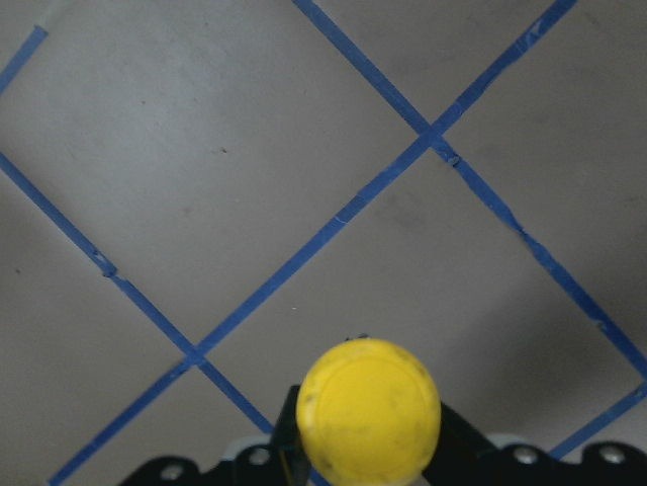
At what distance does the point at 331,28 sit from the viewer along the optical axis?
30.9 centimetres

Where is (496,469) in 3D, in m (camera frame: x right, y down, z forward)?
(0.038, 0.050, 0.103)

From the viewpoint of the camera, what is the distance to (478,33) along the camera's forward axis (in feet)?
0.99

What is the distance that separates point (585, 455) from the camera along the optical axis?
105mm

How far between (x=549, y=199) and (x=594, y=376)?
0.13m

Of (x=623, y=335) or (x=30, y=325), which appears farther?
(x=30, y=325)

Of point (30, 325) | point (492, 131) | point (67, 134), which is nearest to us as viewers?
point (492, 131)

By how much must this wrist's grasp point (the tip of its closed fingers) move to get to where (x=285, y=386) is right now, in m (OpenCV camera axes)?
(-0.042, 0.050, 0.194)

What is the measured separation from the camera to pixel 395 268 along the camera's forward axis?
333 millimetres

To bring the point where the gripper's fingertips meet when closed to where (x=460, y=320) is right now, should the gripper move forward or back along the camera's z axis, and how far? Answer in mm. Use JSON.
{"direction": "forward", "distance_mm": 175}

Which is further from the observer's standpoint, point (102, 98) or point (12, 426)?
point (12, 426)

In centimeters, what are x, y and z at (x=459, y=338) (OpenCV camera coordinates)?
(9.6, 6.9, 33.8)

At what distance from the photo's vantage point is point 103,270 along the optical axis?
34.9cm

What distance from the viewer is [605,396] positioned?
0.34m

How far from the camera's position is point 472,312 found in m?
0.33

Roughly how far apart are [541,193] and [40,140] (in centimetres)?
35.2

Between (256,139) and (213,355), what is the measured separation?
0.16 metres

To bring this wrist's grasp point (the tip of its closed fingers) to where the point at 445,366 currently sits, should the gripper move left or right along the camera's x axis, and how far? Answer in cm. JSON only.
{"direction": "right", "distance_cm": 7.5}

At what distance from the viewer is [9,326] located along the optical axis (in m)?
0.36

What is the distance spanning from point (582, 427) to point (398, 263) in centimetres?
18.2

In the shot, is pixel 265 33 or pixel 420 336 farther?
pixel 420 336

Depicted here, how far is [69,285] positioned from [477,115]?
0.32m

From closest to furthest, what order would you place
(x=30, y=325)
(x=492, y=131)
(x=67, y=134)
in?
(x=492, y=131) < (x=67, y=134) < (x=30, y=325)

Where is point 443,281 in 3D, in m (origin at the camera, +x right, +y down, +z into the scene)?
(0.083, 0.027, 0.332)

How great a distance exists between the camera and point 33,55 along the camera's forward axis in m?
0.33

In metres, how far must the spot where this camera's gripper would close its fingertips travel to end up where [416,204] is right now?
0.19

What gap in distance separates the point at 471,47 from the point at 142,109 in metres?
0.23
